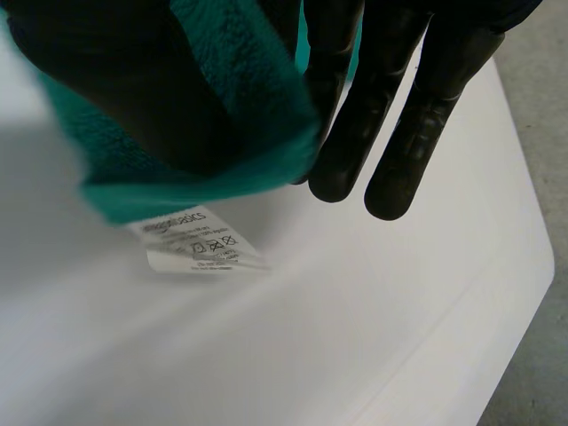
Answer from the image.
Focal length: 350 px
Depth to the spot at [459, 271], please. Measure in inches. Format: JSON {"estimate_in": 15.8}
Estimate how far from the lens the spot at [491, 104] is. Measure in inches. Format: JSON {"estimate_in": 21.1}
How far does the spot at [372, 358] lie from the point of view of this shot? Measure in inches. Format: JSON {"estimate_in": 11.6}
